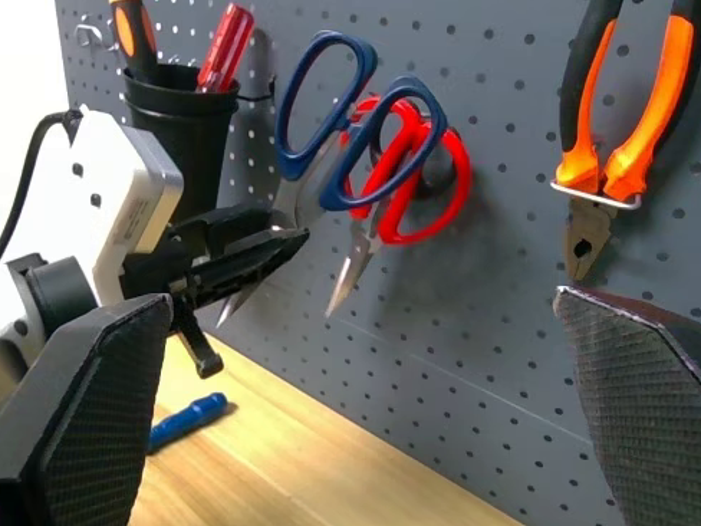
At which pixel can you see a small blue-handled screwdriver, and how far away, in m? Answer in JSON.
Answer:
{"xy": [190, 421], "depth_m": 0.478}

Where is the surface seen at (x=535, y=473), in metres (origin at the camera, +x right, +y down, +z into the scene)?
(0.141, 0.161, 0.437)

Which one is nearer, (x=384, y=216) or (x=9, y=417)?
(x=9, y=417)

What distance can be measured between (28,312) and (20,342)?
0.48 inches

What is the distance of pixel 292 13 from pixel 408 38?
0.100 metres

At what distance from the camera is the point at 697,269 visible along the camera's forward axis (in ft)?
1.014

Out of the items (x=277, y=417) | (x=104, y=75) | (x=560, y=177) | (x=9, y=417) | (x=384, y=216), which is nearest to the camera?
(x=9, y=417)

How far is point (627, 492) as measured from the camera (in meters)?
0.085

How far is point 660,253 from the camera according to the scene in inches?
12.47

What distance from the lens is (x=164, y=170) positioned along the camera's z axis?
0.213 meters

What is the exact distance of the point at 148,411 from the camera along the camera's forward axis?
0.089 meters

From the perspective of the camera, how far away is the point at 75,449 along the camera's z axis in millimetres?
64

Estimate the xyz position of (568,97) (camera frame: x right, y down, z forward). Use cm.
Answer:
(10.6, -8.2, 28.6)

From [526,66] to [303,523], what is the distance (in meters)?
0.336

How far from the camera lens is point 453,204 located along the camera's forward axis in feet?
1.181

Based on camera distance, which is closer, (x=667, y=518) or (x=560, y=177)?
(x=667, y=518)

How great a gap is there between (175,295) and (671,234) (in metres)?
0.258

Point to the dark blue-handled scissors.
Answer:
(323, 86)

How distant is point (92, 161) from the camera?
0.712ft
